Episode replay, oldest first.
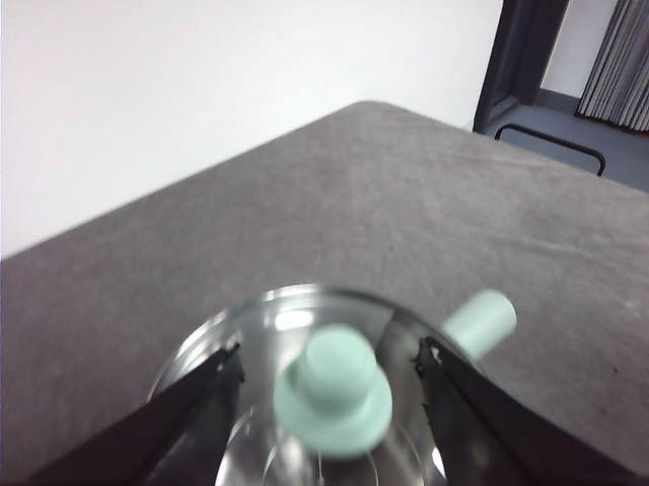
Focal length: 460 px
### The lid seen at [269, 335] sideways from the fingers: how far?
35 millimetres left

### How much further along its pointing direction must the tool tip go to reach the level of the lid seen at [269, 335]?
approximately 111 millimetres

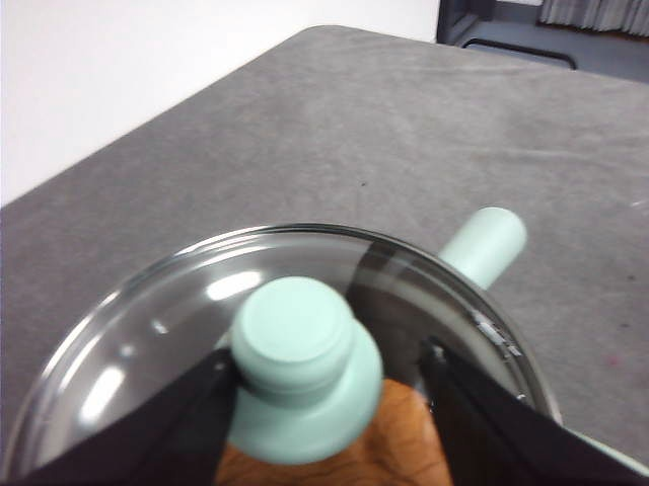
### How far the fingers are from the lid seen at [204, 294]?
approximately 74 millimetres

